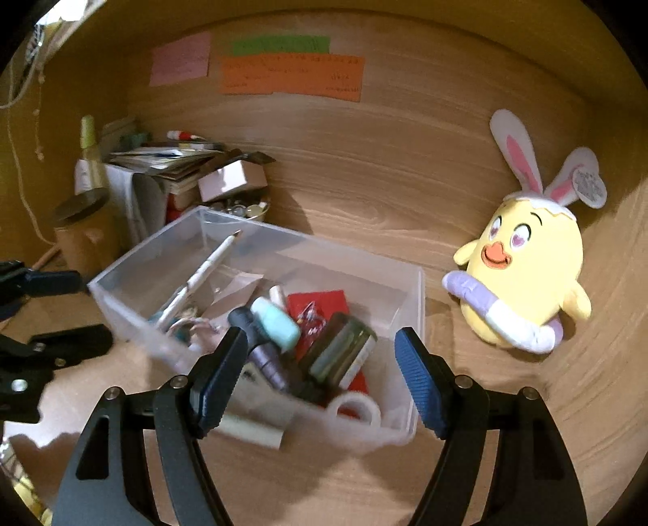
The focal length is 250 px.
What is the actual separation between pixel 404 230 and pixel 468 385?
0.988 ft

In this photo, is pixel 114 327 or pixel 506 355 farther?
pixel 506 355

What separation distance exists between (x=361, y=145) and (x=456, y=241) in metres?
0.19

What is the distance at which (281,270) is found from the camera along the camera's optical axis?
27.6 cm

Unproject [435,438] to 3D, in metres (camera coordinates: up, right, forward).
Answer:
(-0.144, 0.098, 0.158)

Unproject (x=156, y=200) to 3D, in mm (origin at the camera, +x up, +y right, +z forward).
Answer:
(90, -216, 270)

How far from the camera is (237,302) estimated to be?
24.7cm

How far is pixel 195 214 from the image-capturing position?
259 millimetres

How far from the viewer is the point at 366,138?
287 millimetres

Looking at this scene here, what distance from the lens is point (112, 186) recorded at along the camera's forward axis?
235 millimetres

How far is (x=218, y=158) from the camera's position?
0.917 feet

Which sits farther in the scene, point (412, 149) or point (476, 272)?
point (412, 149)

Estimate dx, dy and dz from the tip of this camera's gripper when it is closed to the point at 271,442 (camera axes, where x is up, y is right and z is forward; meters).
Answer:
(-0.085, -0.034, 0.012)

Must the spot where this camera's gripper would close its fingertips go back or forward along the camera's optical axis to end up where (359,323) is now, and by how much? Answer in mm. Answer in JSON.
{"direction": "forward", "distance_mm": 50}

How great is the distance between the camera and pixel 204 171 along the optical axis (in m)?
0.27

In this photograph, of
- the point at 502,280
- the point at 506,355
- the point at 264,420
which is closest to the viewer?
the point at 264,420

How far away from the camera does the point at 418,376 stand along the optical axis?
0.08 metres

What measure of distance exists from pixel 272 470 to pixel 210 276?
0.750 feet

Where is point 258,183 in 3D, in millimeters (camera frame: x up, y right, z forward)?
(118, -85, 325)

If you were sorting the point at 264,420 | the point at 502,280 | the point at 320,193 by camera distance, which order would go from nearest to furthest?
the point at 264,420
the point at 502,280
the point at 320,193

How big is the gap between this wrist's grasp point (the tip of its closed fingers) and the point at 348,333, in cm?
5.2

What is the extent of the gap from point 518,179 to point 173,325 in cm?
42.2

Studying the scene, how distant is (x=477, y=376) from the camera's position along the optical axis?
0.21 meters

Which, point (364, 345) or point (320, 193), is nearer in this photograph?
point (364, 345)

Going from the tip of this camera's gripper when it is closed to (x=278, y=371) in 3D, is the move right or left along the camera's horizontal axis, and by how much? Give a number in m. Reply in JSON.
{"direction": "left", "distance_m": 0.033}

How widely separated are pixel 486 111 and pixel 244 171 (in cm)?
32.1

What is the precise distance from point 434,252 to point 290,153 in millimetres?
255
